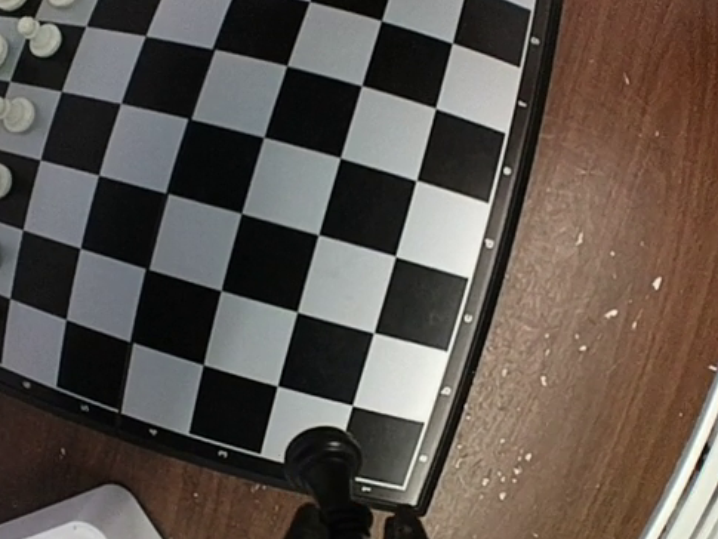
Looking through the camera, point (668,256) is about 23 centimeters away.
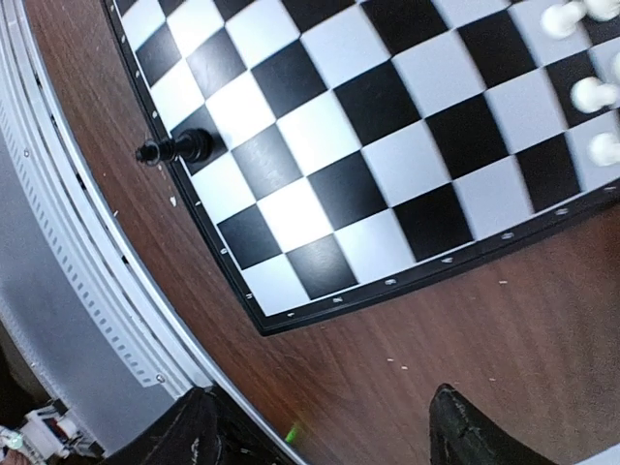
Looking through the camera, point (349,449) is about 24 centimeters away.
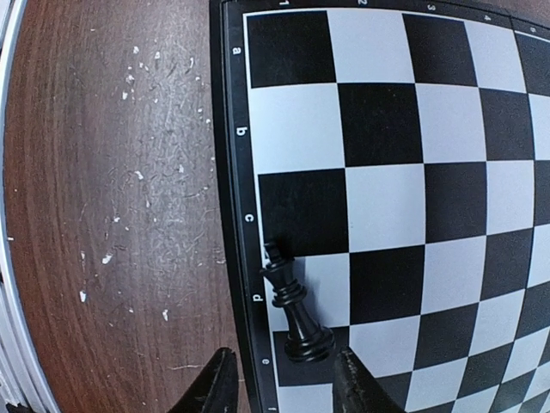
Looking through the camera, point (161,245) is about 13 centimeters away.
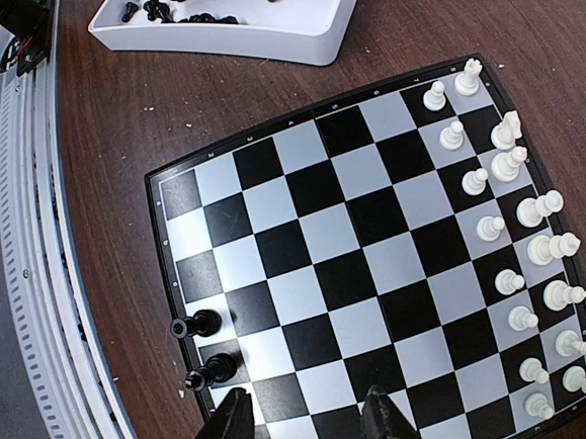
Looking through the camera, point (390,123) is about 22 centimeters away.
